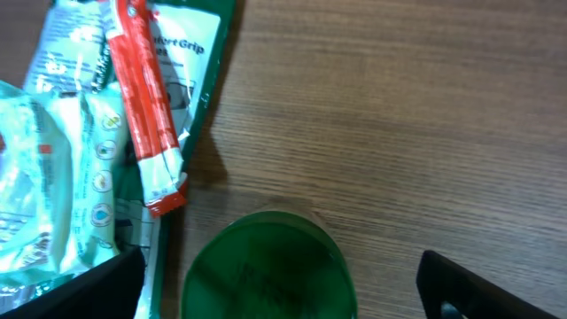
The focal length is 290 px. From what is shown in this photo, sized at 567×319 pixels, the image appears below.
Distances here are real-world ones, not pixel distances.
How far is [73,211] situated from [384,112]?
0.197 metres

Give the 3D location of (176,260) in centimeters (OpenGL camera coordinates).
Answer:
(-7.0, -6.9, -19.3)

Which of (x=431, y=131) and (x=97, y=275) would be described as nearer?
(x=97, y=275)

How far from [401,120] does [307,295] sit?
0.436 feet

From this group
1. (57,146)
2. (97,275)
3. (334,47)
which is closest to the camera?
(97,275)

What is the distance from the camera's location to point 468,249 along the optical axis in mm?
178

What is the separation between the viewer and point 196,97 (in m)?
0.187

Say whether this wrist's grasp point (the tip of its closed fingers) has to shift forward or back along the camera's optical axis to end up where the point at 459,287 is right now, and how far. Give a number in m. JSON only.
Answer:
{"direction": "back", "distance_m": 0.022}

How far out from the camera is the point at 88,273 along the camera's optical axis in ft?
0.239

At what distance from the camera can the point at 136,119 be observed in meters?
0.172

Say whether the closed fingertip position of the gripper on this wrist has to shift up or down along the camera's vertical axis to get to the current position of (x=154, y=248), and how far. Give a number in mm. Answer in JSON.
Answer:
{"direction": "down", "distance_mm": 21}

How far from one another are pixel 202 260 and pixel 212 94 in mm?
126

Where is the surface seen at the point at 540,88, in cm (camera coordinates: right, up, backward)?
(16.6, 4.5, -18.1)

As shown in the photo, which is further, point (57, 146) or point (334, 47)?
point (334, 47)

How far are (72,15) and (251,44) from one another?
13.0cm

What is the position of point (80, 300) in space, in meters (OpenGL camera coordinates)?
(-0.046, -0.033, -0.066)

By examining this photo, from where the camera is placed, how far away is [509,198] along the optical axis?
0.178m

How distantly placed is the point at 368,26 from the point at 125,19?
15.9cm

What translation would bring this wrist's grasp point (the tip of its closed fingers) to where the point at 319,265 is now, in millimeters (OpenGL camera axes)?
(14, -3, -7)

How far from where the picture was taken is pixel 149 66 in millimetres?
175

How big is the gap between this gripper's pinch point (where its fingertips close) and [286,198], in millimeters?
96

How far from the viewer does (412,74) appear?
0.189 m

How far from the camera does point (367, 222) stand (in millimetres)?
184

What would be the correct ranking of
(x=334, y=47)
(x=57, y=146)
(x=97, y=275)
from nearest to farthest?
(x=97, y=275)
(x=57, y=146)
(x=334, y=47)

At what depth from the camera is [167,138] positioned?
16.6 cm

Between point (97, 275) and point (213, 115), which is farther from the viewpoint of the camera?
point (213, 115)
